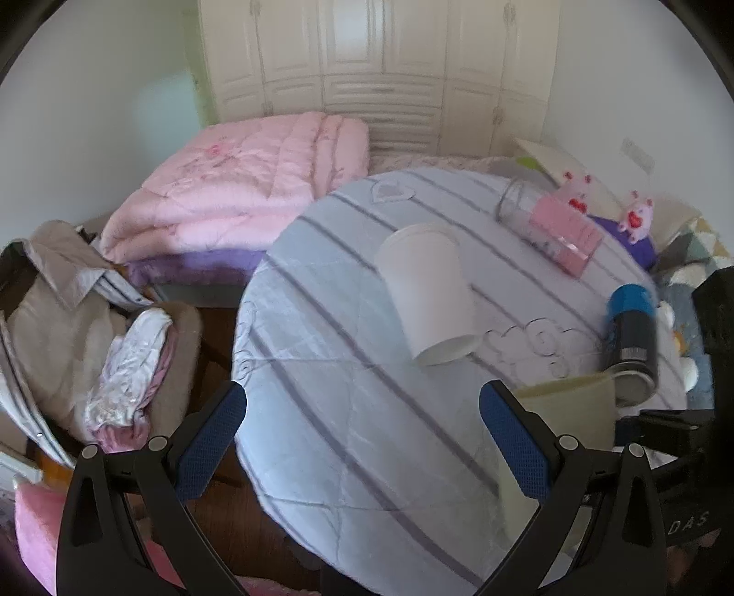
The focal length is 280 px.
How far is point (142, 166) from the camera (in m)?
1.737
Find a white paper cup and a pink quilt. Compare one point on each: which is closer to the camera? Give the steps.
White paper cup: at (419, 266), depth ~ 20.0 cm
Pink quilt: at (235, 187), depth ~ 70.9 cm
Depths: 20.0 < 70.9
Closer to the camera: white paper cup
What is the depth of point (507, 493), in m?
0.140
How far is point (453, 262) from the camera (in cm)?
20.4
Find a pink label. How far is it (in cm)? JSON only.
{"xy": [562, 222], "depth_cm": 24.6}
